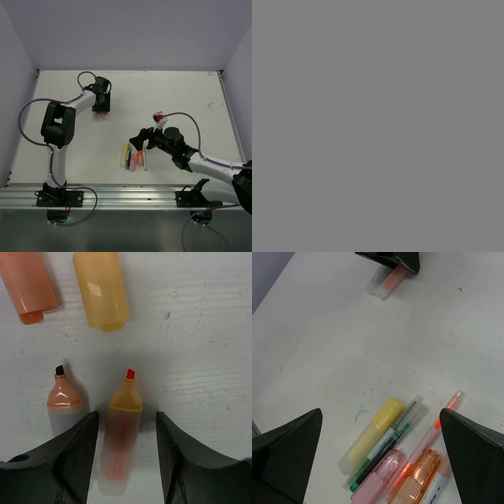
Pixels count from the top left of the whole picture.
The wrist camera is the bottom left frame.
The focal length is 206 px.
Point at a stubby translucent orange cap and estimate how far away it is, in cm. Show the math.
Location: (27, 286)
Edge pixels: (7, 290), (48, 274)
Apparent size = sqrt((48 - 7)^2 + (290 - 274)^2) = 44 px
Actual size: about 2.3 cm
Depth = focal length * actual size / apparent size = 206 * 2.3 / 44 = 10.8 cm
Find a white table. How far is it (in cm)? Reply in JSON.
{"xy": [222, 330], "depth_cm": 13.3}
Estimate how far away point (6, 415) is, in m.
0.147
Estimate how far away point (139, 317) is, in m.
0.128
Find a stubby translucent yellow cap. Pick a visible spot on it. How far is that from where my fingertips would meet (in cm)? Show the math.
Where the fingertips would meet: at (130, 413), depth: about 14.8 cm
Stubby translucent yellow cap: at (101, 289), depth: about 10.7 cm
Forward = object depth - fingertip depth = 10.7 - 14.8 = -4.1 cm
Right of the fingertips: about -1.3 cm
Down from the fingertips: about -7.2 cm
Total distance = sqrt(forward^2 + right^2 + down^2) = sqrt((-4.1)^2 + (-1.3)^2 + (-7.2)^2) = 8.4 cm
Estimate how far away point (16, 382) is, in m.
0.139
